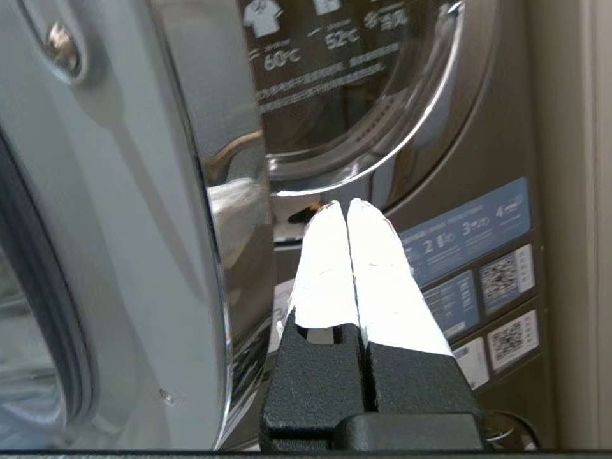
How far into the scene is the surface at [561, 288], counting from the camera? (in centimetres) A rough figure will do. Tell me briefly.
The estimated depth of the surface at [561, 288] from the camera is 72 centimetres.

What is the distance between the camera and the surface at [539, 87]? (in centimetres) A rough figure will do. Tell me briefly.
In this image, the depth of the surface at [539, 87] is roughly 59 centimetres.

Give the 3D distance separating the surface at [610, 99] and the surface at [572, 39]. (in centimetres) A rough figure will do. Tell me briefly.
The straight-line distance between the surface at [610, 99] and the surface at [572, 39] is 11 centimetres.

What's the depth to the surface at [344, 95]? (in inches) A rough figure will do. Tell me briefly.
The distance from the camera to the surface at [344, 95] is 19 inches.

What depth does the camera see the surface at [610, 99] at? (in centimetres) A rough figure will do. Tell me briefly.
The surface at [610, 99] is at a depth of 58 centimetres.

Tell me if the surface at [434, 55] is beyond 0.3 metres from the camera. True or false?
true

